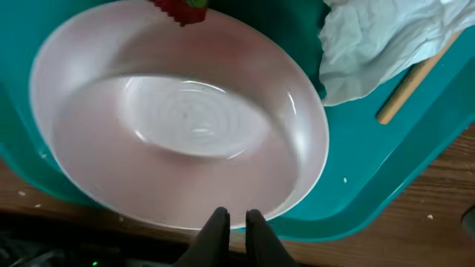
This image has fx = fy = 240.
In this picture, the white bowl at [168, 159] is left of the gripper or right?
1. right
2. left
2.
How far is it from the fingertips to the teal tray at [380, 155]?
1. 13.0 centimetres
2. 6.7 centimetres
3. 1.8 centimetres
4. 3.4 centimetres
1.
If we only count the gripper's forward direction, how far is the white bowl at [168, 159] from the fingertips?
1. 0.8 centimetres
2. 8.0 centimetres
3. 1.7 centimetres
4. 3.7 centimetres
2.
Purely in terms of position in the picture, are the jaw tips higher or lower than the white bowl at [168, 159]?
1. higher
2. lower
2.
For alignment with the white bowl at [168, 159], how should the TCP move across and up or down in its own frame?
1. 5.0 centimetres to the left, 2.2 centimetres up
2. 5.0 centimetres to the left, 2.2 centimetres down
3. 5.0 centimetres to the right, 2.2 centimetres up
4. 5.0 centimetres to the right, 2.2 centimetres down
2.
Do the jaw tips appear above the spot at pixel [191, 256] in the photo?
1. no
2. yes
2.
